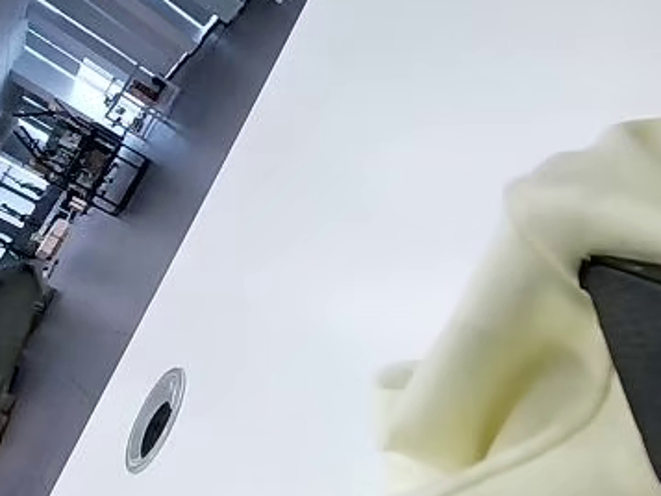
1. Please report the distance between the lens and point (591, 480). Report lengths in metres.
Somewhere near 0.090 m.
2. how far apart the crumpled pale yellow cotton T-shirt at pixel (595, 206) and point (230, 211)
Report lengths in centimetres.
It's about 39.1 cm.
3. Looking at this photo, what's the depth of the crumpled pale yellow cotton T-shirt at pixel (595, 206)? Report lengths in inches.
The crumpled pale yellow cotton T-shirt at pixel (595, 206) sits about 3.5 in away.
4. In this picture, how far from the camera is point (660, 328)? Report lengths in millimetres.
Estimated at 71 mm.
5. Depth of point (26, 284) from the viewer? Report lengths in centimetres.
Somewhere near 9.2 cm.
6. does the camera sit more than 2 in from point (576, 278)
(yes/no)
yes
